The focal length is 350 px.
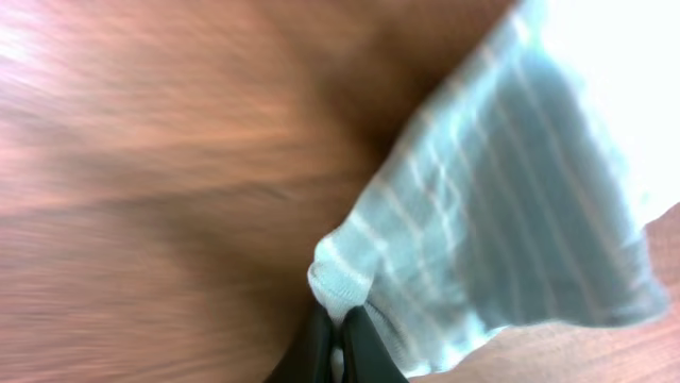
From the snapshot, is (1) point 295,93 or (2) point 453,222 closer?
(1) point 295,93

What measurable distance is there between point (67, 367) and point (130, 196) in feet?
0.170

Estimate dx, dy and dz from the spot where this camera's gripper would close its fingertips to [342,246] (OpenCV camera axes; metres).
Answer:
(0.002, -0.017, 0.010)

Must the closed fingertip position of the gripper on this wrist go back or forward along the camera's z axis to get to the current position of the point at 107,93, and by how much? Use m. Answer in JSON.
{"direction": "back", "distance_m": 0.022}

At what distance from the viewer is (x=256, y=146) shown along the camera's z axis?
8.8cm

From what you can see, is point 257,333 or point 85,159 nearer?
point 85,159

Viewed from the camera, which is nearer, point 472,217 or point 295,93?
point 295,93

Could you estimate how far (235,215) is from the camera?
0.092m

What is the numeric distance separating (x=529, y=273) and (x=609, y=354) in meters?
0.107

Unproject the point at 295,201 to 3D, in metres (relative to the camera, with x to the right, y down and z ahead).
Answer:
(-0.012, 0.003, 0.097)

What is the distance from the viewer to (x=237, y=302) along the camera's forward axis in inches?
3.99

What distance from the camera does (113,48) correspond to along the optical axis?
2.81 inches

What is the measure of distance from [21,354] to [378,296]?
0.321 ft

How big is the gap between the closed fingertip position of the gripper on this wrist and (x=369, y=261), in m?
0.021

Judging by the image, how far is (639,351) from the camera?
7.92 inches

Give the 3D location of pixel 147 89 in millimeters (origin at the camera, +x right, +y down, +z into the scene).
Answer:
(-43, -23, 76)

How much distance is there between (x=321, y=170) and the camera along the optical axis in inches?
3.79

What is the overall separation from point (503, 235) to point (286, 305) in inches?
3.23

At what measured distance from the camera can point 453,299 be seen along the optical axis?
12.8 centimetres

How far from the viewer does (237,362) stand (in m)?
0.108

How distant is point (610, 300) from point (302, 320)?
146 mm

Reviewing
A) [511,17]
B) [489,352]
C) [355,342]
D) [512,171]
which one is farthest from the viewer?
[489,352]

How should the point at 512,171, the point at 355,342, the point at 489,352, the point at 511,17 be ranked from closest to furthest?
the point at 355,342
the point at 511,17
the point at 512,171
the point at 489,352

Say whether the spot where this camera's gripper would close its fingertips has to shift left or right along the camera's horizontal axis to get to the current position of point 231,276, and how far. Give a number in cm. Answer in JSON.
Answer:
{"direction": "left", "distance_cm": 3.0}

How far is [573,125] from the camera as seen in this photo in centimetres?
11.9

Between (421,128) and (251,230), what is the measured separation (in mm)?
57

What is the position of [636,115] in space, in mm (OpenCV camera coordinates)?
(110, -29, 126)
